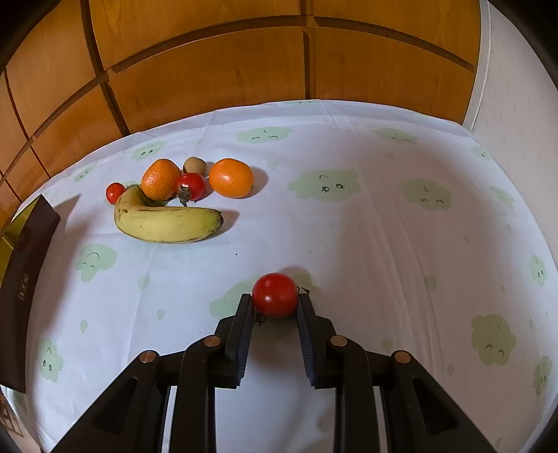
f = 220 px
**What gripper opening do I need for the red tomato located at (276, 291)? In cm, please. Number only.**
2.5

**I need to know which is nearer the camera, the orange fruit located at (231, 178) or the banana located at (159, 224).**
banana

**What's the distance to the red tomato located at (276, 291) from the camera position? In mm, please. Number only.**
111

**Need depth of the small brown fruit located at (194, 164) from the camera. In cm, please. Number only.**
19.4

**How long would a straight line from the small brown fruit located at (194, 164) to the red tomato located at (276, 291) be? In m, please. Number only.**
0.156

